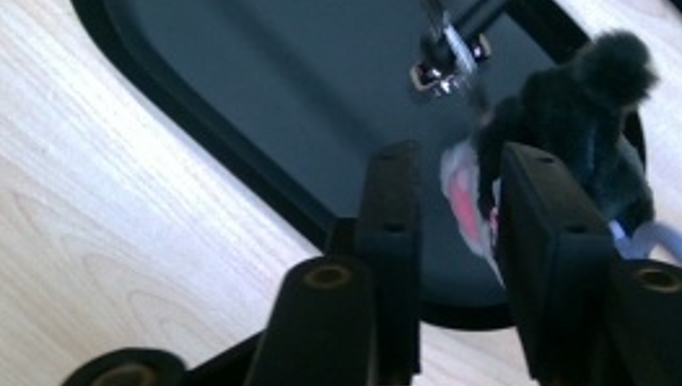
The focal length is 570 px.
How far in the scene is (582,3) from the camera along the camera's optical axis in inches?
10.33

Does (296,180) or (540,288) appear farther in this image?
(296,180)

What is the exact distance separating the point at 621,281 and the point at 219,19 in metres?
0.25

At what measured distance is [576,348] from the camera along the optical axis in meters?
0.08

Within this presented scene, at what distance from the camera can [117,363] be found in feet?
0.21

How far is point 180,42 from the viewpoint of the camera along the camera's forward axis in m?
0.29

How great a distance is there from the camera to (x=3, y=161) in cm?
30.7

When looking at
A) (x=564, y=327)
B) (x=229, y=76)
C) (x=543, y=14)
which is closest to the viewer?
(x=564, y=327)

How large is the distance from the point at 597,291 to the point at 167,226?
0.846 ft

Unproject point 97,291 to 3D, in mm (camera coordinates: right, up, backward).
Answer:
(-124, -50, -310)

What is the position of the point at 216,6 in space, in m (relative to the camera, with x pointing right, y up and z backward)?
(-0.060, 0.092, -0.282)

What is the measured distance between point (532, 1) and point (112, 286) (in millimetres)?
256

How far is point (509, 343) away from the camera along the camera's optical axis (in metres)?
0.29

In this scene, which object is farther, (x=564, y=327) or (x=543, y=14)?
(x=543, y=14)

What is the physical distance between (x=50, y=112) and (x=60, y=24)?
44 mm

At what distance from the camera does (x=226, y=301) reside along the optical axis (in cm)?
30.3

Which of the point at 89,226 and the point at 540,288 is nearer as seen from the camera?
the point at 540,288

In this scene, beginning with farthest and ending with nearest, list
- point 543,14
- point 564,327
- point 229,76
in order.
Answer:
point 229,76
point 543,14
point 564,327

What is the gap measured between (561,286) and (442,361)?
233 millimetres

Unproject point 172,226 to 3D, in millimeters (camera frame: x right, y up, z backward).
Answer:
(-84, -17, -301)

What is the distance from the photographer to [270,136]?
28.8 cm

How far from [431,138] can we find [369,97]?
37mm

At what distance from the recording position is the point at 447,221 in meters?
0.28
